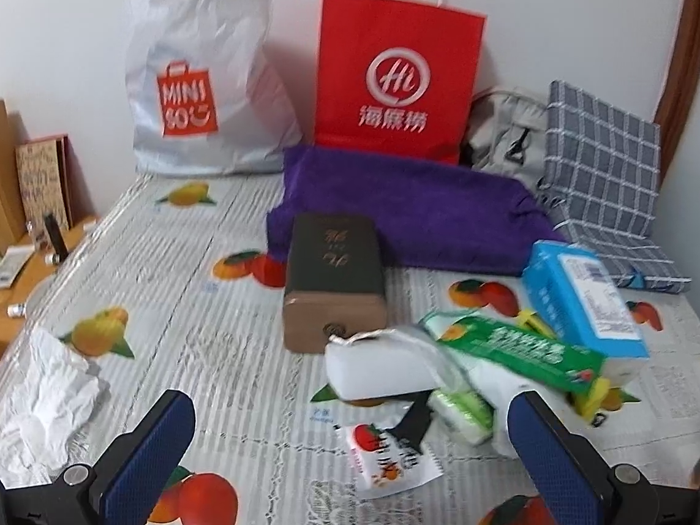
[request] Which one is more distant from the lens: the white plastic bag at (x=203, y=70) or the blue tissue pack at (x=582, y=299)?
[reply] The white plastic bag lies farther out.
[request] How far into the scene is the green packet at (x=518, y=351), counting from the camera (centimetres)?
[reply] I'd estimate 25.0 cm.
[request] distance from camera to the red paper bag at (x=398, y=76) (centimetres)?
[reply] Estimated at 46.2 cm.
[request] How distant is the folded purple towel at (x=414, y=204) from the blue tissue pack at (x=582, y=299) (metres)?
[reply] About 0.262 m.
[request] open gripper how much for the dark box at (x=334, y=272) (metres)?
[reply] 0.076 m or so.
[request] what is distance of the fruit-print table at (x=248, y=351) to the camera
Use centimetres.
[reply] Looks like 30.5 cm.
